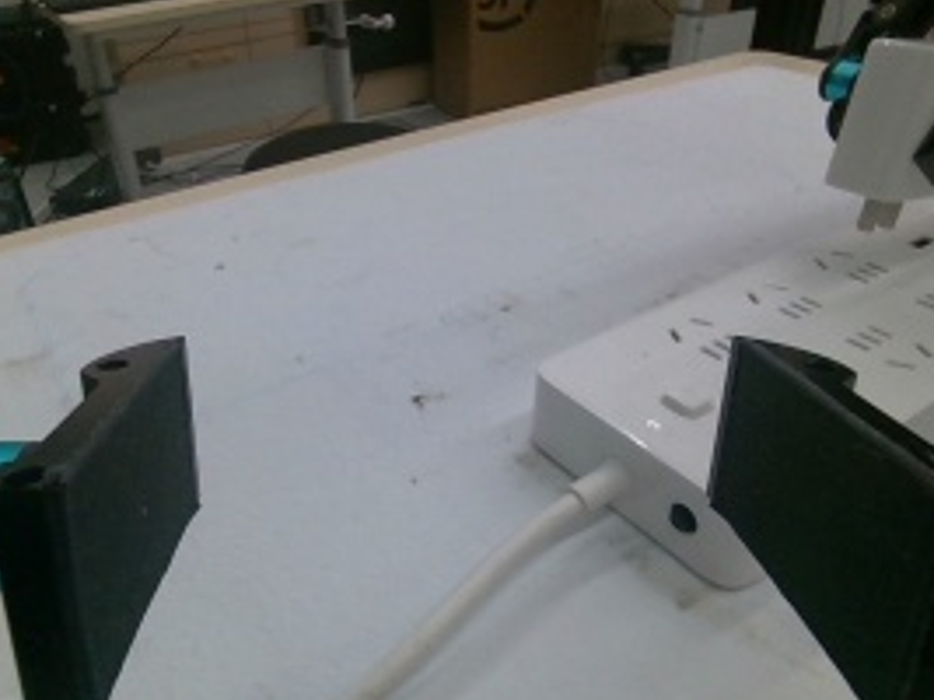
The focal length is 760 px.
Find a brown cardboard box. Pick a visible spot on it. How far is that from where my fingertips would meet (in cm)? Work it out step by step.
Where the fingertips would meet: at (453, 428), depth ≈ 11.4 cm
Brown cardboard box: at (515, 8), depth ≈ 254.2 cm
Forward = object depth - fingertip depth = 254.2 - 11.4 = 242.8 cm
Right of the fingertips ≈ 41.6 cm
Down from the fingertips ≈ -124.7 cm
Straight-line distance = √(forward² + right² + down²) = √(242.8² + 41.6² + (-124.7)²) = 276.1 cm
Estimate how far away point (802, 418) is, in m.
0.090
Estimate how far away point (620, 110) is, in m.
0.560
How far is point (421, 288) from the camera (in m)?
0.361
